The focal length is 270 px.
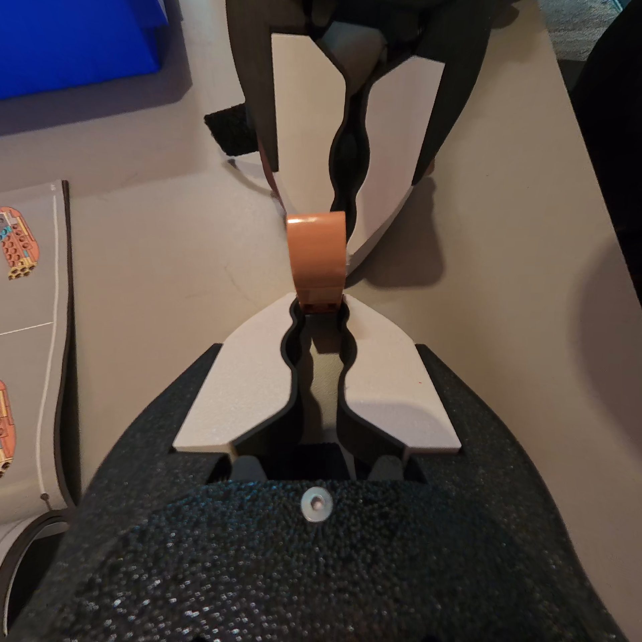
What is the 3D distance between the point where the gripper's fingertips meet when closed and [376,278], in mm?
38

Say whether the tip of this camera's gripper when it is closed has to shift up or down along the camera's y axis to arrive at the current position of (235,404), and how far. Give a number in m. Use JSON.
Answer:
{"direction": "down", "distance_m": 0.034}

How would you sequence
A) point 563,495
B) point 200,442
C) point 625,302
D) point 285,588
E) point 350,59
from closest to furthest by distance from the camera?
point 285,588, point 200,442, point 350,59, point 563,495, point 625,302

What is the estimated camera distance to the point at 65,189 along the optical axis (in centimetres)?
16.7

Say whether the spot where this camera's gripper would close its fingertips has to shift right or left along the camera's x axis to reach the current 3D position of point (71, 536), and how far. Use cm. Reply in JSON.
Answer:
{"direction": "left", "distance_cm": 4.4}

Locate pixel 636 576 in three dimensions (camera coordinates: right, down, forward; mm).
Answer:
(143, 116, 122)

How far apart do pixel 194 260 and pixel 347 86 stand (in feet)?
0.38

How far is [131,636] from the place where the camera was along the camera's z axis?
0.117ft

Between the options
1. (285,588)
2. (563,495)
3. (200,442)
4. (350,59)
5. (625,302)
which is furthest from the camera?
(625,302)

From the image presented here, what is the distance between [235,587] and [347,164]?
0.641 feet

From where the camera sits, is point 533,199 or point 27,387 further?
point 533,199

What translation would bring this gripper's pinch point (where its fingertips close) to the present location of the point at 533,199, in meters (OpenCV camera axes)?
(0.134, -0.065, 0.026)

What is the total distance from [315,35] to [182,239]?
116 millimetres

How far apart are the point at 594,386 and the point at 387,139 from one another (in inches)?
6.40

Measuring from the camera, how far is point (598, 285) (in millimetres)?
155

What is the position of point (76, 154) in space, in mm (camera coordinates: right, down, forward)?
(-158, -108, 175)

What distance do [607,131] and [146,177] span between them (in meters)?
0.30

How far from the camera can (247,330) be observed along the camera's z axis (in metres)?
0.10

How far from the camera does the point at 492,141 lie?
7.05 inches

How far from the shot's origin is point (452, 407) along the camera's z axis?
0.235 ft

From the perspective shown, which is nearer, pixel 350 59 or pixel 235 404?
pixel 235 404

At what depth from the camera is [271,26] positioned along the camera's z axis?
3.52 inches

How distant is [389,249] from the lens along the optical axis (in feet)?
0.53

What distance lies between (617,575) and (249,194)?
0.27 meters

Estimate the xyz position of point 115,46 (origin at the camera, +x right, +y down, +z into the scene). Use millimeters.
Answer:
(-130, -173, 170)

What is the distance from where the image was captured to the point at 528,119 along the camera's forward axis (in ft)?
0.60

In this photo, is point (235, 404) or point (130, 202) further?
point (130, 202)
